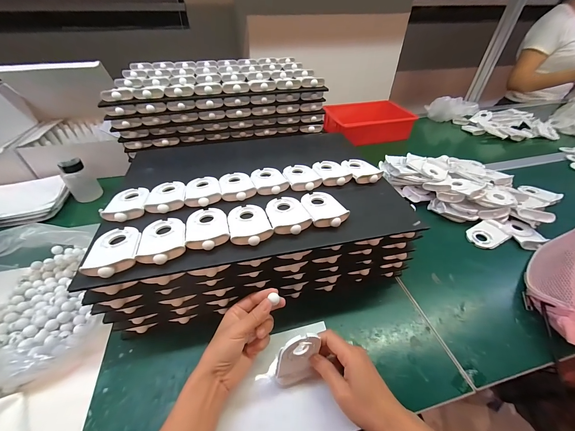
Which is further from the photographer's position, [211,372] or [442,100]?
[442,100]

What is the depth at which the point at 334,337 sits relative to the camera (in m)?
0.318

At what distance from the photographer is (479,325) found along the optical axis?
399 millimetres

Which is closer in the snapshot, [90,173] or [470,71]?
[90,173]

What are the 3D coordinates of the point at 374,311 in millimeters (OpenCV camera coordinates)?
(149, 164, 418)

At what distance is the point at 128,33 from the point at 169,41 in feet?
0.667

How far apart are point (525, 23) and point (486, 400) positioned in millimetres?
1613

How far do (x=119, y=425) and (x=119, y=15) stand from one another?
5.277ft

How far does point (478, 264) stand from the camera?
492 millimetres

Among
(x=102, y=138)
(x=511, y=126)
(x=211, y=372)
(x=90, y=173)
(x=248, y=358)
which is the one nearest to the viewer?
(x=211, y=372)

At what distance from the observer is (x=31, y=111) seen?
67.1 centimetres

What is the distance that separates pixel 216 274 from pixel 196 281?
3.6 cm

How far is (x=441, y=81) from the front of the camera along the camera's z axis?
4.000 ft

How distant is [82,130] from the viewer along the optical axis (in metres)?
0.730

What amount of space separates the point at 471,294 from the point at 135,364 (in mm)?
564

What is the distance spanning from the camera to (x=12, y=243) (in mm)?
403

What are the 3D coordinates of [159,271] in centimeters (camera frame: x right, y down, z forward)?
(-16.2, 7.1, 31.0)

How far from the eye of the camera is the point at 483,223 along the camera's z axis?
0.560 m

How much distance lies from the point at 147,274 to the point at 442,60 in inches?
58.98

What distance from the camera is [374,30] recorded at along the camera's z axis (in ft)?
3.678

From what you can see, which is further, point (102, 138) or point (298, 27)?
point (298, 27)

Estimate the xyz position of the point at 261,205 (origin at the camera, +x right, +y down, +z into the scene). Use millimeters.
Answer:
(-41, -16, 397)

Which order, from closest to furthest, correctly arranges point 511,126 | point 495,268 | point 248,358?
point 248,358
point 495,268
point 511,126
